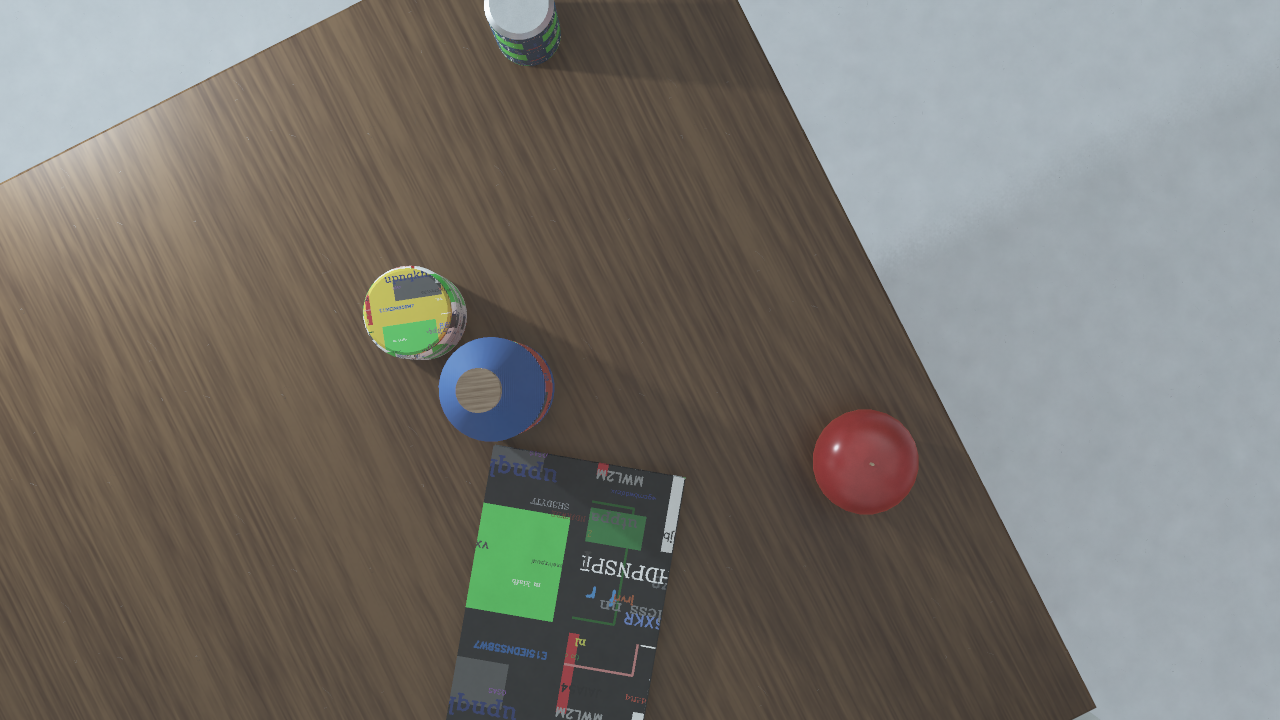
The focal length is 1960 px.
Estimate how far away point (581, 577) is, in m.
1.583
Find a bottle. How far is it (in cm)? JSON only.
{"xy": [495, 389], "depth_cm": 130.3}
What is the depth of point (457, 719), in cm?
158.2
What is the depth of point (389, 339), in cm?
148.6
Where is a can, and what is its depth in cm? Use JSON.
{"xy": [524, 29], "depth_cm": 147.2}
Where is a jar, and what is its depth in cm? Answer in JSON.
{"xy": [414, 313], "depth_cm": 148.6}
